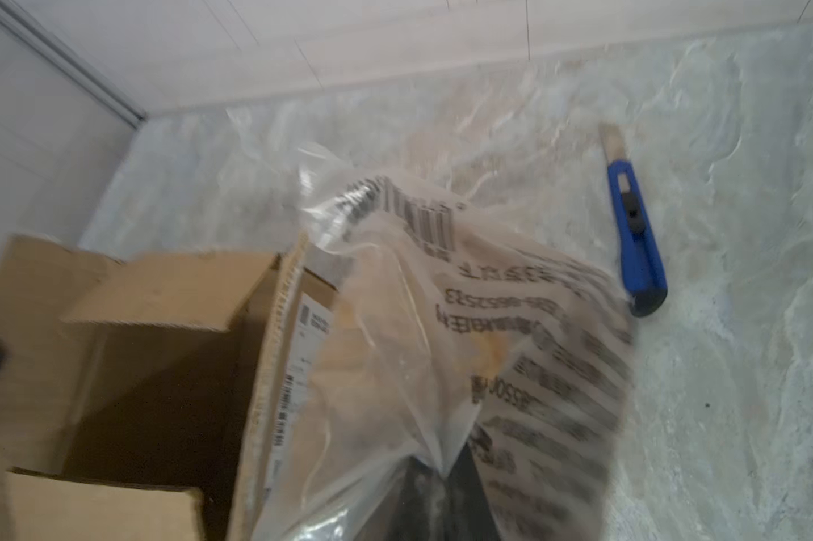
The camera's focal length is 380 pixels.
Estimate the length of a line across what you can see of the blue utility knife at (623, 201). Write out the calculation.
Physical size ≈ 20.7 cm
Edge pixels: (602, 123), (653, 311)
Apparent size = √((653 − 602)² + (311 − 123)²) = 195 px
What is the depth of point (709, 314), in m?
0.332
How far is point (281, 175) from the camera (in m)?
0.549
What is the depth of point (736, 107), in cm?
41.0
